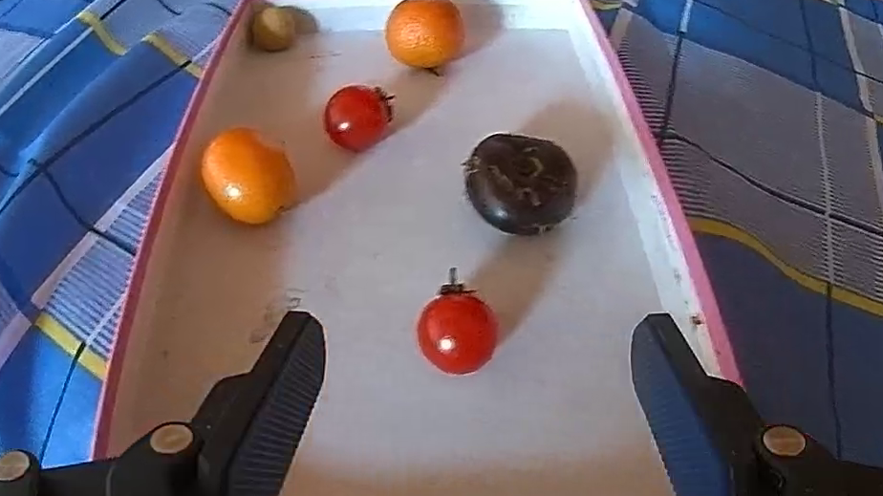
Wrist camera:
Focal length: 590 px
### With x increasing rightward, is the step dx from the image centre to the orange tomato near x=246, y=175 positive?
no

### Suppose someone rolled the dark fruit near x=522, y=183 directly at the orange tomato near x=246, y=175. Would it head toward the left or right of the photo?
left

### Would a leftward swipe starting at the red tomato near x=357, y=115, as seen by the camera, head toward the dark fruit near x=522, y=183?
no

